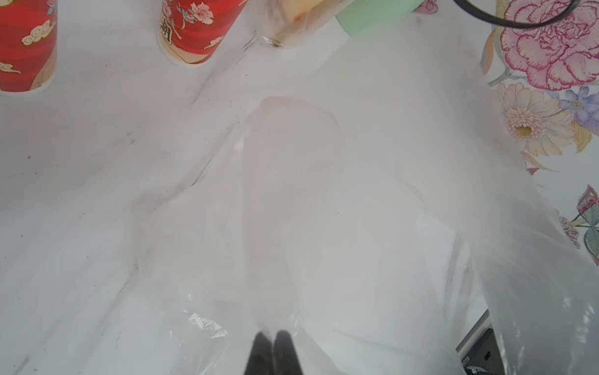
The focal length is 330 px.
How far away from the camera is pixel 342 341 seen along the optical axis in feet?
1.205

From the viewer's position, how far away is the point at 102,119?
0.285 m

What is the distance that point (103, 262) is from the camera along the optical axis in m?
0.264

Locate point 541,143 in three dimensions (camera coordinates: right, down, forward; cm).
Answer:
(40.3, -7.2, 58.1)

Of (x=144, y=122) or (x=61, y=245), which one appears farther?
(x=144, y=122)

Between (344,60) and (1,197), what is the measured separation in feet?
1.378

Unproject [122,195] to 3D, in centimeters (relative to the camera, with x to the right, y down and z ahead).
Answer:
(-15.7, 0.6, 28.2)

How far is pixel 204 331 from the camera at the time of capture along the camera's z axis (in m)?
0.297

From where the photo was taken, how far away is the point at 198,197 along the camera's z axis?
0.318 meters

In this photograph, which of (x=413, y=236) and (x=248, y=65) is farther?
(x=413, y=236)

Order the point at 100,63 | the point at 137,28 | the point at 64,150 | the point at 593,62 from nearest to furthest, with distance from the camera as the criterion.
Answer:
the point at 64,150
the point at 100,63
the point at 137,28
the point at 593,62

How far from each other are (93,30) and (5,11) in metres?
0.143

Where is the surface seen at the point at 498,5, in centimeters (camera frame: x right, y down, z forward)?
(32.8, -28.4, 55.6)

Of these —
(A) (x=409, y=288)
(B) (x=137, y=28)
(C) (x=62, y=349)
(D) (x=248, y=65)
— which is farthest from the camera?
(A) (x=409, y=288)

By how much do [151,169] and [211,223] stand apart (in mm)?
74

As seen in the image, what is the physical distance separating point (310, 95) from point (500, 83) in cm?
37.8

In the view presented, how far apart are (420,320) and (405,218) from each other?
116 mm

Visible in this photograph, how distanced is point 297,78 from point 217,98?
119 mm

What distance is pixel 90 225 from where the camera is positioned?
26.4 centimetres

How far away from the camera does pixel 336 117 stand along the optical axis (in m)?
0.441

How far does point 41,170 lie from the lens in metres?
0.252

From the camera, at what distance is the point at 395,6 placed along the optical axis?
442mm

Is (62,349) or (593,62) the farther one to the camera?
(593,62)
